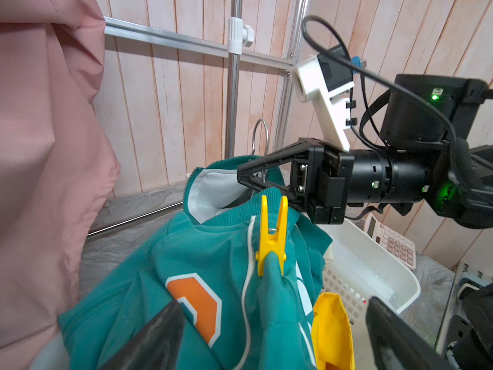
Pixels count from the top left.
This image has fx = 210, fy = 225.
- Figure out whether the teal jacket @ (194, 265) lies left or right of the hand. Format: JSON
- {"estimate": "left"}
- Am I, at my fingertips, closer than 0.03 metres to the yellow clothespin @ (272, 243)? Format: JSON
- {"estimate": false}
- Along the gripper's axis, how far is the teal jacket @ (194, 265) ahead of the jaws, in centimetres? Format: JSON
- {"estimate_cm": 7}
